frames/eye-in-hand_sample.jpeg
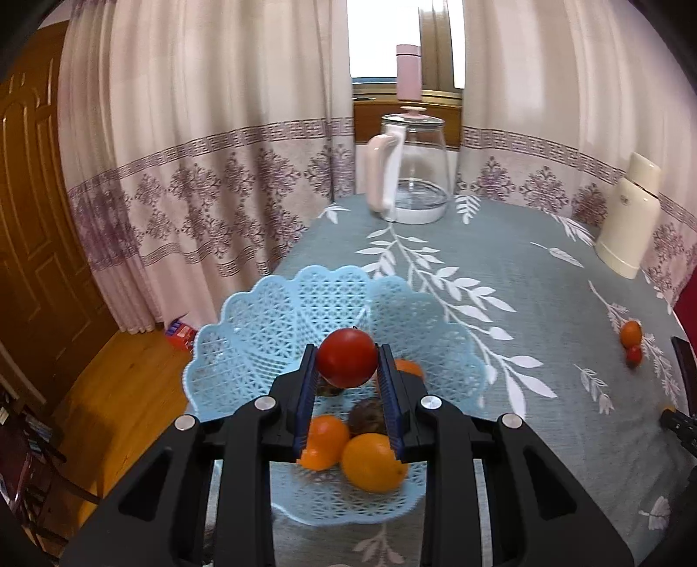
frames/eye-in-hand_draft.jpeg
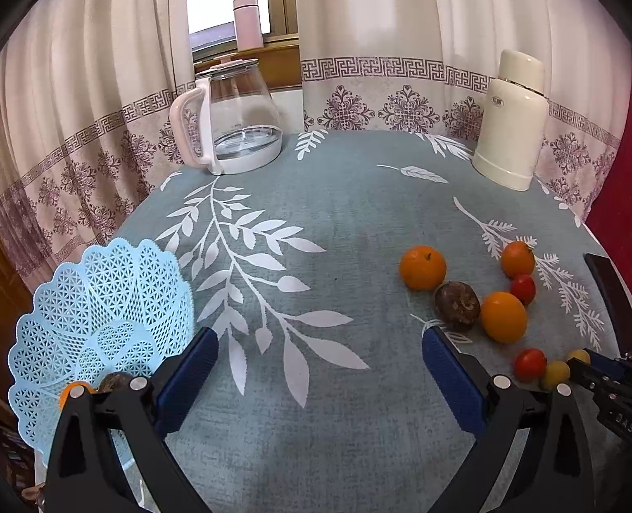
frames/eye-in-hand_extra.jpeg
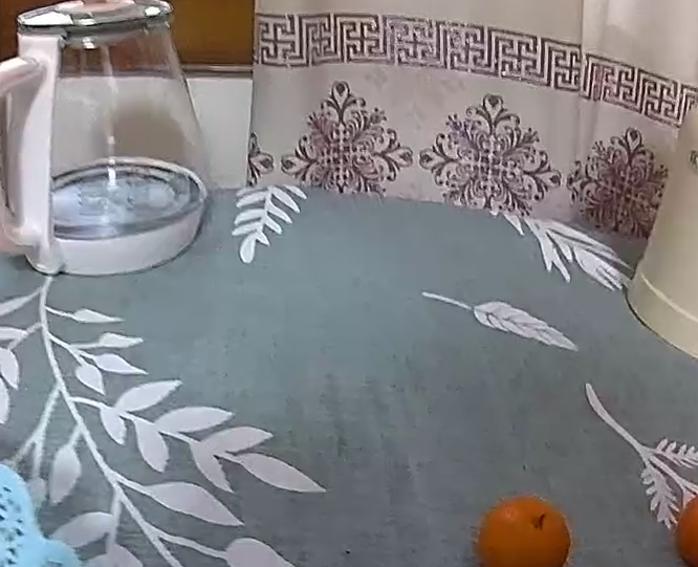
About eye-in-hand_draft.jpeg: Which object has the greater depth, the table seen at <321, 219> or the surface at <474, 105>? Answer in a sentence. The surface at <474, 105> is farther.
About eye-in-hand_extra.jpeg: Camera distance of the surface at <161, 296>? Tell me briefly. 41.3 cm or so.
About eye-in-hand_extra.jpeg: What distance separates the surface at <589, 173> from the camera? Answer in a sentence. That's 68.6 cm.
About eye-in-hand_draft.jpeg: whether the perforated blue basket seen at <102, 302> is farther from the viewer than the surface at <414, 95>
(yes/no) No.
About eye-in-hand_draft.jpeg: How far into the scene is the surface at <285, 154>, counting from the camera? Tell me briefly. Roughly 43.1 cm from the viewpoint.
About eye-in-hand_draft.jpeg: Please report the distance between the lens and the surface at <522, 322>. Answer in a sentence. It's 14.2 cm away.
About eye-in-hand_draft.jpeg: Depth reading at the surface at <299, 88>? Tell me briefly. 50.6 cm from the camera.
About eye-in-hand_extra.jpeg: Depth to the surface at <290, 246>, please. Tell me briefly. Maybe 49.8 cm.
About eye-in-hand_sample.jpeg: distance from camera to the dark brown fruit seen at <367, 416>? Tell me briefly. 17.0 cm from the camera.
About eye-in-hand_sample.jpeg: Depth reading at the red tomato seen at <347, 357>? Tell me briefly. 10.6 cm.
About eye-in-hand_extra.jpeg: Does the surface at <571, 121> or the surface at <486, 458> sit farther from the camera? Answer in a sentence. My answer is the surface at <571, 121>.
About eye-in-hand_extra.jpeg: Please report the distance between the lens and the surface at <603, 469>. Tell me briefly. About 32.3 cm.
